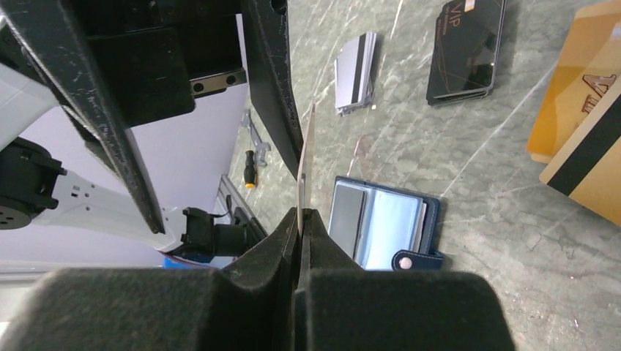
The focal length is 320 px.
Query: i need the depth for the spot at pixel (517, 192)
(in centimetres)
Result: 21.8 cm
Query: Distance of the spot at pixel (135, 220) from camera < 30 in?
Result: yes
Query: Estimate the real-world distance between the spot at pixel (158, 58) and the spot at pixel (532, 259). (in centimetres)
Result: 25.1 cm
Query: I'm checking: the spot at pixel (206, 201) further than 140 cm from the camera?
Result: no
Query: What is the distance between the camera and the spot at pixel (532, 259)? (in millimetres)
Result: 204 mm
